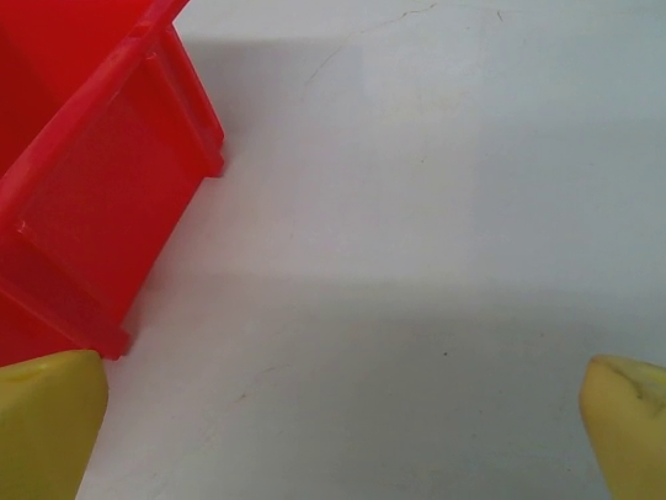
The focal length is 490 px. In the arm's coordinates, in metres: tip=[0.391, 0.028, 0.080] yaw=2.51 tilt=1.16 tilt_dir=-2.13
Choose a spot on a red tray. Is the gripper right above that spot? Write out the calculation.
Red tray: pixel (84, 131)
Going straight down, the gripper lands at: (377, 458)
Offset right in the image ≈ -0.082 m
Offset up in the image ≈ 0.079 m
Image right, in the arm's axes = (cos(yaw), sin(yaw)) = (cos(2.51), sin(2.51)) = (-0.807, 0.590)
Image up, in the arm's axes = (-sin(yaw), cos(yaw)) = (-0.590, -0.807)
Move = offset right × image right + offset up × image up = -0.082 × (-0.807, 0.590) + 0.079 × (-0.590, -0.807) = (0.020, -0.112) m
Target = tip + move = (0.391, 0.028) + (0.020, -0.112) = (0.411, -0.084) m
Distance to move = √(0.020² + (-0.112)²) = 0.114 m
Lined up (within 0.02 m)? 0.114 ≥ 0.02, so no
